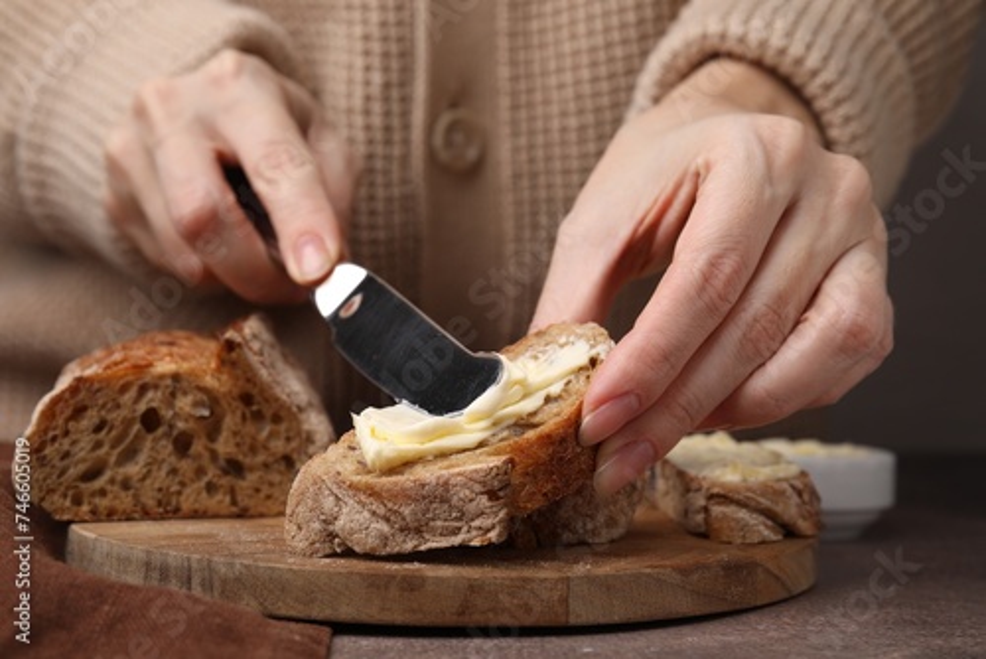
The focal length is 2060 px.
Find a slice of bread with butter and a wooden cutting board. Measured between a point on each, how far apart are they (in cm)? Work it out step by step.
Slice of bread with butter: at (470, 466), depth ≈ 61.3 cm
Wooden cutting board: at (452, 573), depth ≈ 60.2 cm
Offset across the image ≈ 3.1 cm
Depth offset = 61.3 − 60.2 = 1.1 cm
Straight-line distance = √(offset across the image² + depth offset²) = √(3.1² + 1.1²) = 3.3 cm
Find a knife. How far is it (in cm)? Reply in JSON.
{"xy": [385, 330], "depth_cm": 67.6}
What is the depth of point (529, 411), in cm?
64.0
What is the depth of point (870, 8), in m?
0.788
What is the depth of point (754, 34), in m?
0.737
